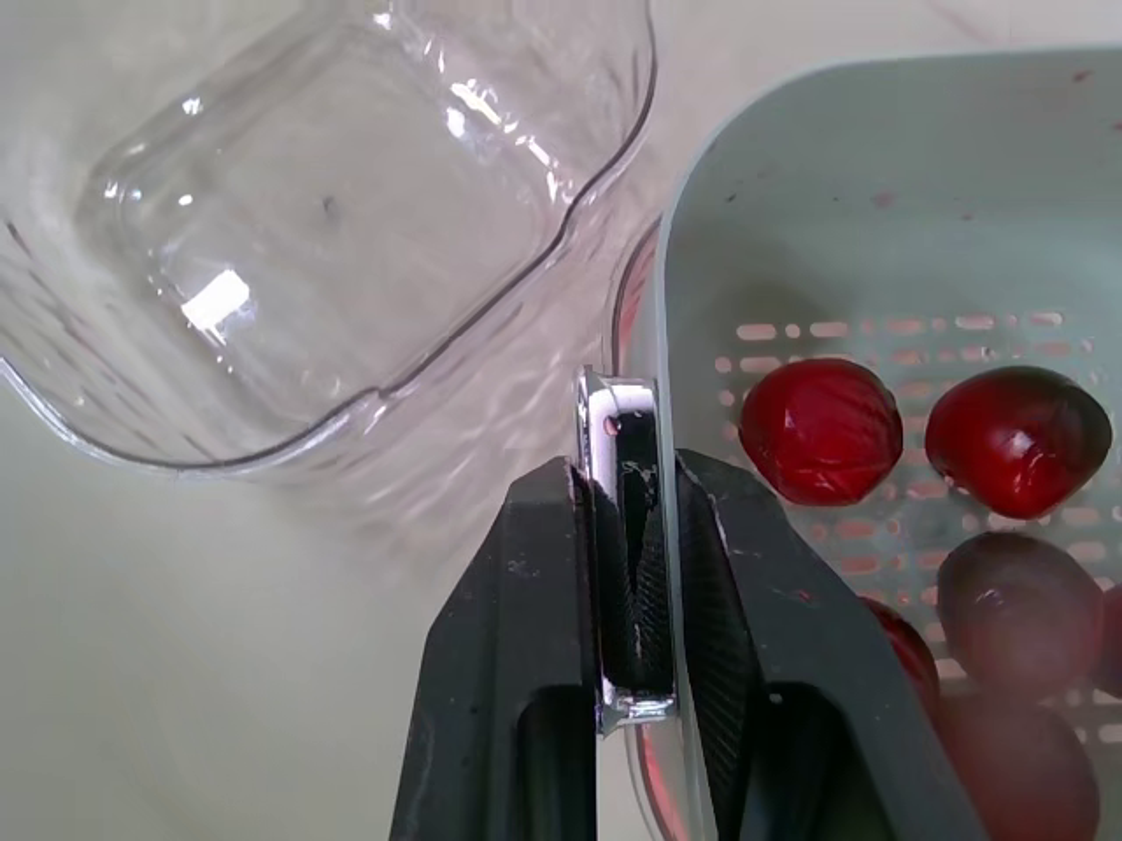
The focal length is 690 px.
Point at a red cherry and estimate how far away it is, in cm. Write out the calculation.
Location: (819, 419)
Endpoints: (773, 372), (872, 486)
Span in pixels = sqrt((872 - 773)^2 + (486 - 372)^2) = 151 px
Physical span ≈ 3.0 cm
Distance = focal length * physical span / span in pixels = 690 * 3.0 / 151 = 13.7 cm
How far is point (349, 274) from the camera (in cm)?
21.0
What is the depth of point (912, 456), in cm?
15.2
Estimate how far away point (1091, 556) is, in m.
0.15
